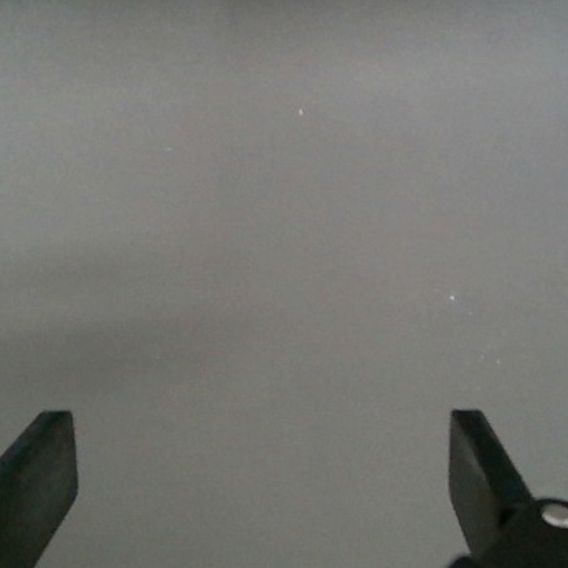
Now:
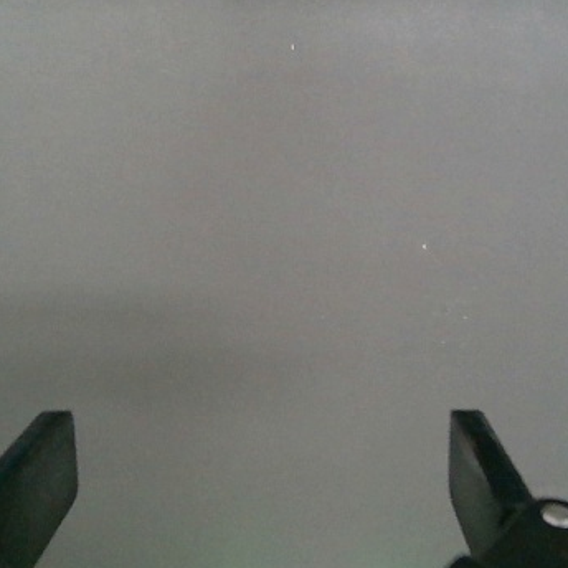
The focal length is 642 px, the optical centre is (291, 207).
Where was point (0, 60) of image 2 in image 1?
out of view
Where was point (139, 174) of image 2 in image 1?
[151, 257]
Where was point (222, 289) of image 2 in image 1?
[249, 364]
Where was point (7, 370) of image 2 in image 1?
hidden
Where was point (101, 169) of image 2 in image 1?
[110, 257]
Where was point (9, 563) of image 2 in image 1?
on the gripper
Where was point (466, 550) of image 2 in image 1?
on the gripper
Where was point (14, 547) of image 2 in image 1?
on the gripper
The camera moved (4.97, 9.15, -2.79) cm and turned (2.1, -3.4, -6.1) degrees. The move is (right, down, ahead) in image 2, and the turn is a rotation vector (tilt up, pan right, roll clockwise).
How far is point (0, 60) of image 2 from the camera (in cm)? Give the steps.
Same point in image 1: out of view, so can't triangulate
Estimated depth ≈ 62.8 cm
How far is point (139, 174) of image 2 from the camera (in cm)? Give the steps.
Same point in image 1: (151, 257)
Lens distortion: small
With the camera's turn undone = (151, 257) rotated by (-2.1, 3.4, 6.1) degrees = (184, 267)
Parallax in y = 267 - 174 = 93 px
Pixels from centre = 267 - 207 = 60 px
Depth = (focal length · move down - pixels from centre · move ahead) / parallax = (642 · 9.15 - 60 · (-2.79)) / 93 = (5874.3 - (-167.4)) / 93 = 6041.7 / 93 = 65.0 cm
